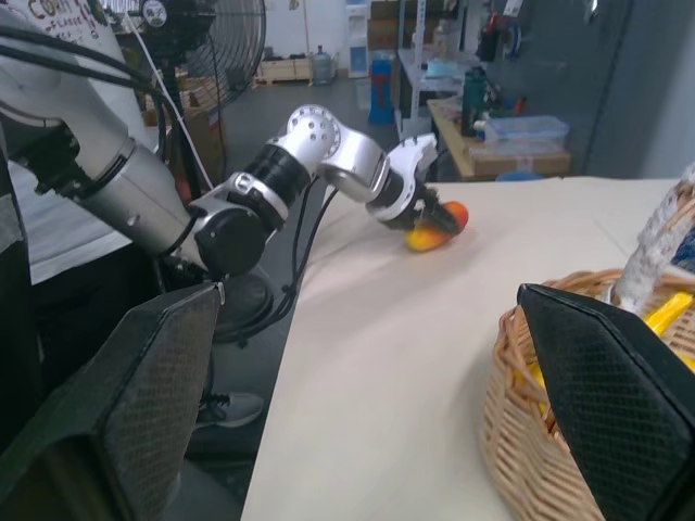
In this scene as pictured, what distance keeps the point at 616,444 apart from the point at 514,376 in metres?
0.180

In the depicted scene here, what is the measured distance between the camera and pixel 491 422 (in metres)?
0.269

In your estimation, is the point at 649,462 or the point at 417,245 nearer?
the point at 649,462

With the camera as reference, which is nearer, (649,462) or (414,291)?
(649,462)

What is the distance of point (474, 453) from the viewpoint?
29.5 cm

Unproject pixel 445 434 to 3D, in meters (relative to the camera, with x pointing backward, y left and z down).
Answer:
(-0.308, -0.076, 0.126)

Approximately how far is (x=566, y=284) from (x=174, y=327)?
304 mm

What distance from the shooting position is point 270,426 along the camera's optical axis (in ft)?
1.082

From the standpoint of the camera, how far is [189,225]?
1.174ft

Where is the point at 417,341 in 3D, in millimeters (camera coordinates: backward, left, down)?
(-392, -70, 75)

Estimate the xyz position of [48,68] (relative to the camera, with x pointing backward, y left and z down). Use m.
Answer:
(-0.251, 0.172, -0.112)

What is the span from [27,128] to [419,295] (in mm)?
352

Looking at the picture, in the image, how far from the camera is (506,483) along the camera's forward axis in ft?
0.840

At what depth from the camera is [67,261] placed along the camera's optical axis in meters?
0.689

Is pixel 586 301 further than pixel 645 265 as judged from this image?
No

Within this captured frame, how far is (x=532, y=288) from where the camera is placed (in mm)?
98

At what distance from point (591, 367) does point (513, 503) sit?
23.2 cm

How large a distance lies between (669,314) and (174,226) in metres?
0.370

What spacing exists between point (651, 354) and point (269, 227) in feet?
1.166

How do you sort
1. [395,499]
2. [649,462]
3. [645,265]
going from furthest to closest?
[395,499], [645,265], [649,462]

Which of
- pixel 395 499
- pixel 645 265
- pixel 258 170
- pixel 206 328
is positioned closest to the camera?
pixel 206 328

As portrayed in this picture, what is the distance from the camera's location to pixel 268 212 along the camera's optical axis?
1.287ft

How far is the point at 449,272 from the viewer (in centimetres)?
48.0
